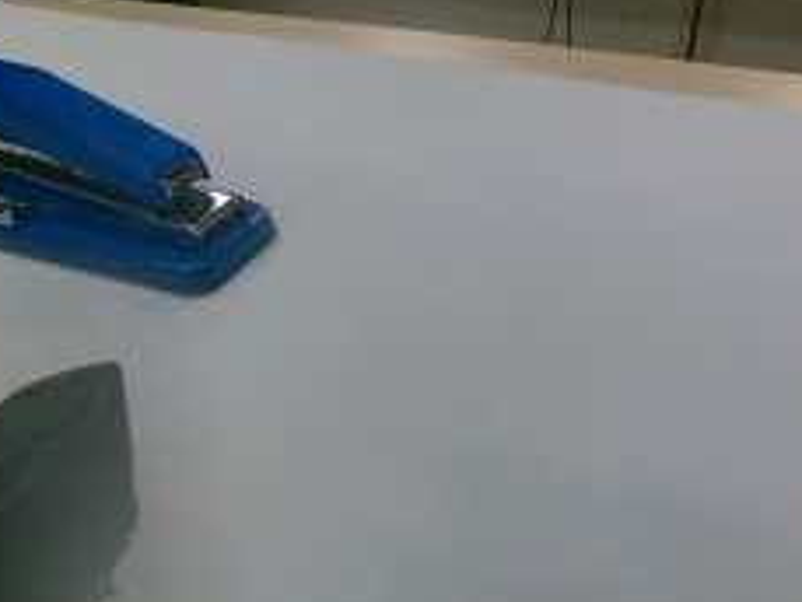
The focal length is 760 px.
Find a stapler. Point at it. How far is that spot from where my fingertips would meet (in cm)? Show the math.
Where the fingertips would meet: at (469, 386), depth: about 11.2 cm
Stapler: at (85, 194), depth: about 27.0 cm
Forward = object depth - fingertip depth = 27.0 - 11.2 = 15.8 cm
Right of the fingertips: about -12.4 cm
Down from the fingertips: about -5.9 cm
Straight-line distance = sqrt(forward^2 + right^2 + down^2) = sqrt(15.8^2 + (-12.4)^2 + (-5.9)^2) = 20.9 cm
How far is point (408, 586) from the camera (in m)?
0.169
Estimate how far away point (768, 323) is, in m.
0.230
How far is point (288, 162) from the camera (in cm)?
33.0
